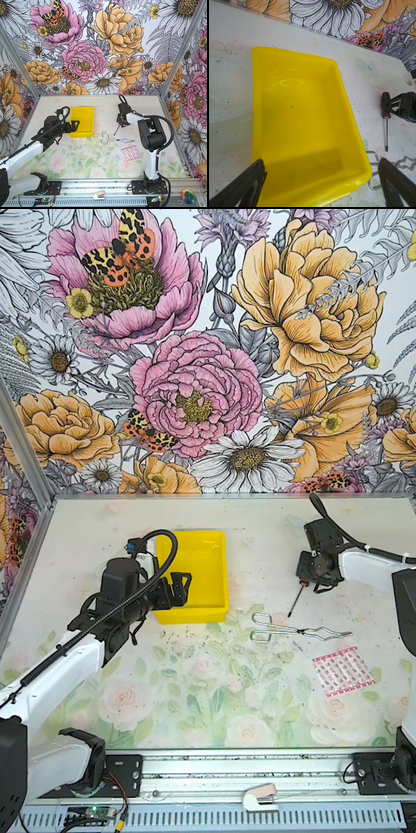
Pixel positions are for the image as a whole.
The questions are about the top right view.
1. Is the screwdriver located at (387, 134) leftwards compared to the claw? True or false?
False.
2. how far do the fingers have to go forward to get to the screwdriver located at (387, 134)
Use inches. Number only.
8.5
